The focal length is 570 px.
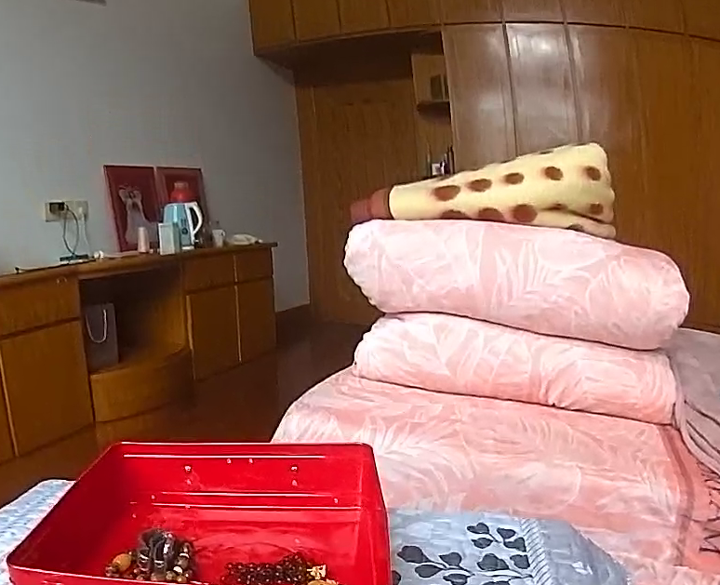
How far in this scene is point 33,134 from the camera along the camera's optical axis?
2.178 m

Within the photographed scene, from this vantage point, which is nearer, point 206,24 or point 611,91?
point 611,91

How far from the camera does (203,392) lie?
249.2 cm

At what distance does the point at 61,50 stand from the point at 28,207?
0.837 meters

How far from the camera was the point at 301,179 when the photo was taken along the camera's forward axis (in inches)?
175.50

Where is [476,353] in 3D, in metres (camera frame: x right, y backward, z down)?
(0.212, -1.018, 0.102)

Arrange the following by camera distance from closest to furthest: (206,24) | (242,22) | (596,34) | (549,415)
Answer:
(549,415) < (596,34) < (206,24) < (242,22)

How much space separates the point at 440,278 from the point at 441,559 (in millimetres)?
647

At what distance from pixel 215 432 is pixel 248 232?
6.481 ft

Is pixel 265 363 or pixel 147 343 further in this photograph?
pixel 265 363

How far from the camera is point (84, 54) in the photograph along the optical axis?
2.445m

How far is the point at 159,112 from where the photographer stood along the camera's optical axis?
2966 millimetres

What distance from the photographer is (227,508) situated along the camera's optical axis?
1.641ft

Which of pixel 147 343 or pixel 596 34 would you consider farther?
pixel 596 34

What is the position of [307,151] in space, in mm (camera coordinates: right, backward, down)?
(-363, -4420, -1118)

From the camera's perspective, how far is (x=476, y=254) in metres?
1.011

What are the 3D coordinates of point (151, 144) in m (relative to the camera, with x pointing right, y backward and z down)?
(-1.063, -2.890, -0.840)

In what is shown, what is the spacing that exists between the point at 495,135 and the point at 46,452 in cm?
295.1

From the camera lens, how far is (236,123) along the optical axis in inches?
143.83

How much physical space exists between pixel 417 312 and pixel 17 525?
2.643 ft

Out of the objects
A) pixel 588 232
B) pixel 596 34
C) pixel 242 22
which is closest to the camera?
pixel 588 232

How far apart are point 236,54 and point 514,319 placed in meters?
3.337

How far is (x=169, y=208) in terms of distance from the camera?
8.350ft
